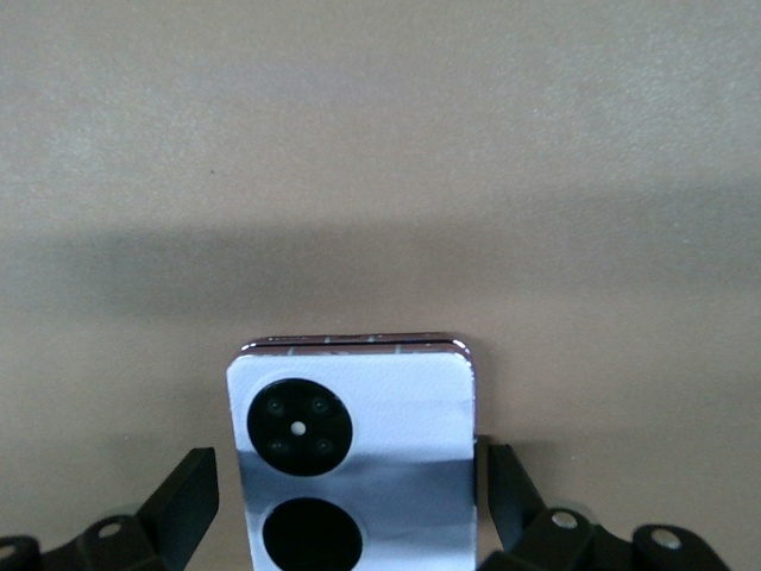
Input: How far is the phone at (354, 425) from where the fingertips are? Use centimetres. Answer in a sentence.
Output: The phone at (354, 425) sits 4.2 cm from the gripper's fingertips.
